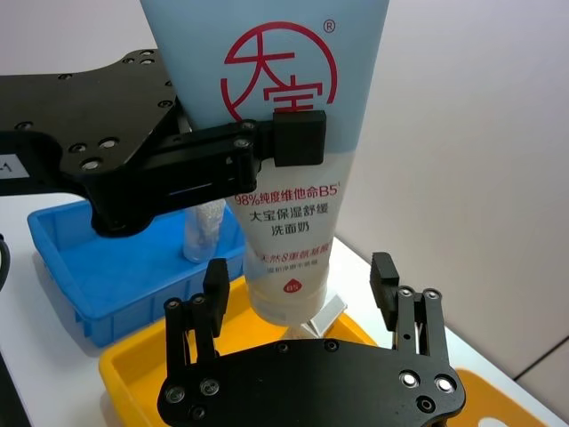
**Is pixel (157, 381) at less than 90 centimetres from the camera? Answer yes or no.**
yes

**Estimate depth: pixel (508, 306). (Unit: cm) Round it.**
It's 48 centimetres away.

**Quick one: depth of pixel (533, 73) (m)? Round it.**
It's 0.38 metres away.

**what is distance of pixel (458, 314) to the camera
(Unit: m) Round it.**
Roughly 0.54 metres.

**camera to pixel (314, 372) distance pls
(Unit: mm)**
The camera is 107 millimetres from pixel (314, 372).

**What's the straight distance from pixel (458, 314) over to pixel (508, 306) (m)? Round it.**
roughly 0.08 metres

